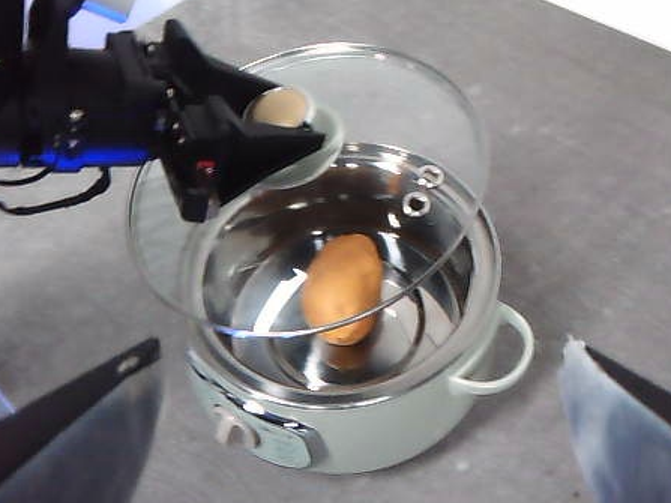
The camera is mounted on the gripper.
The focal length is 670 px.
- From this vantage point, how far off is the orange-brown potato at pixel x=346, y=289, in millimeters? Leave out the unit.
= 517
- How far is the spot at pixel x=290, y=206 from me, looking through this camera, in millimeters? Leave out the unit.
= 568
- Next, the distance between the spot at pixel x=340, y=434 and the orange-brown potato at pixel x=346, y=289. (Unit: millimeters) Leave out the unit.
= 112
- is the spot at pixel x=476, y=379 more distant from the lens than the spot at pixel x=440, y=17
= Nope
